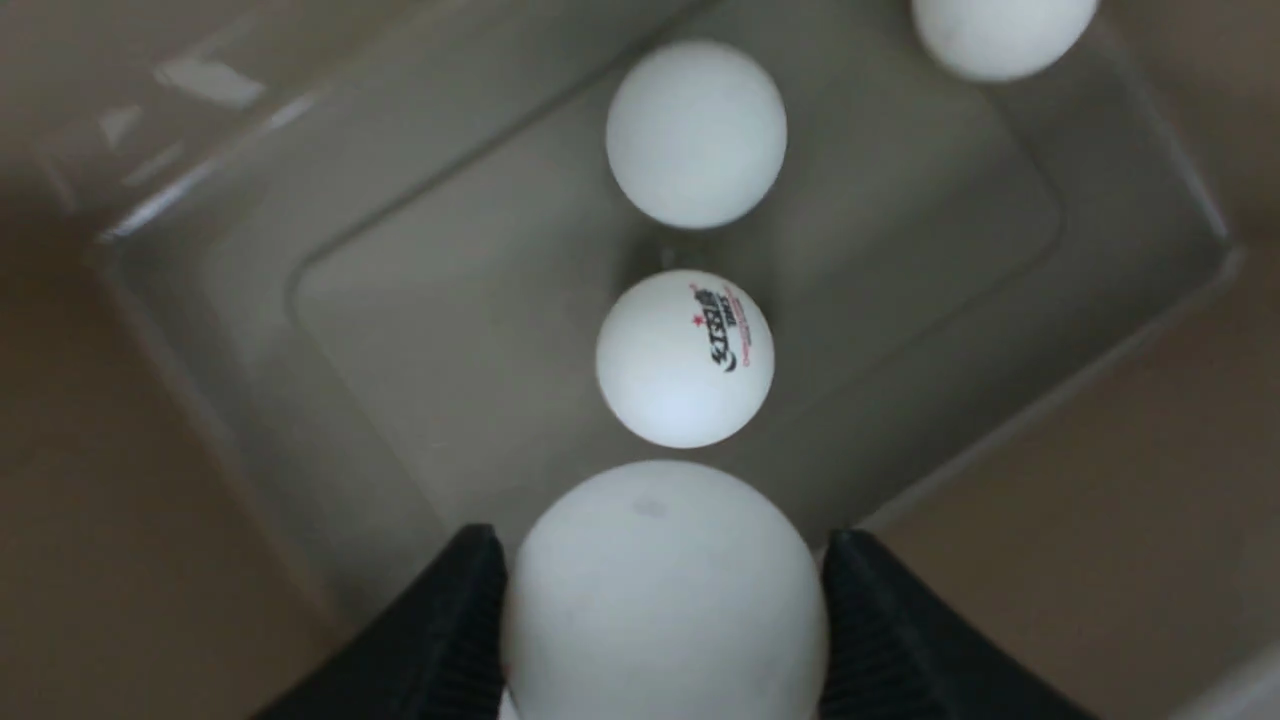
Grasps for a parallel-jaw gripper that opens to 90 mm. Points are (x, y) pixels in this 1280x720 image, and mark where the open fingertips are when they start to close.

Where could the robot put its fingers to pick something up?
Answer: [[527, 366], [823, 352]]

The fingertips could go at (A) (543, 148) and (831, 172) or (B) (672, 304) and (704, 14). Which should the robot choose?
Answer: A

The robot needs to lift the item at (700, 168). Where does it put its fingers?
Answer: [[569, 85], [805, 208]]

